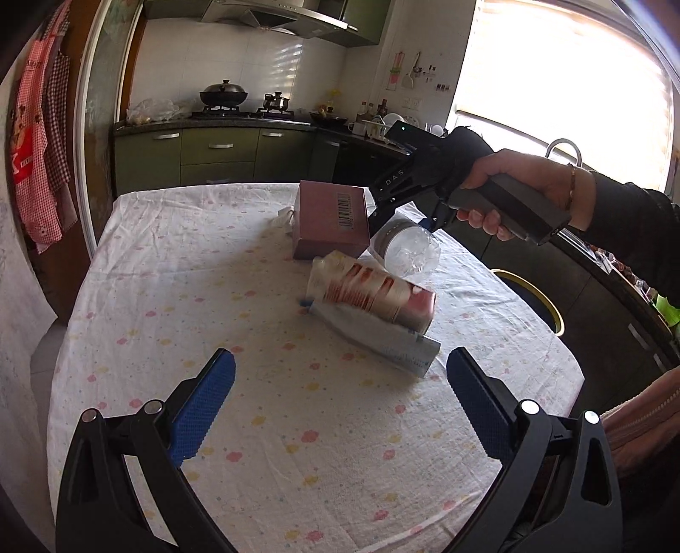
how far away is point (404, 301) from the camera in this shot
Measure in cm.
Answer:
21.4
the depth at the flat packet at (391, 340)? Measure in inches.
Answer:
8.2
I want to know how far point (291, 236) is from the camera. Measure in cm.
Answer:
34.6
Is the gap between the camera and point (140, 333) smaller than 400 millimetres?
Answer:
yes
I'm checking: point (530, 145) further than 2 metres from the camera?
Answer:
no
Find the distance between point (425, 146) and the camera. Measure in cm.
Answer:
24.2
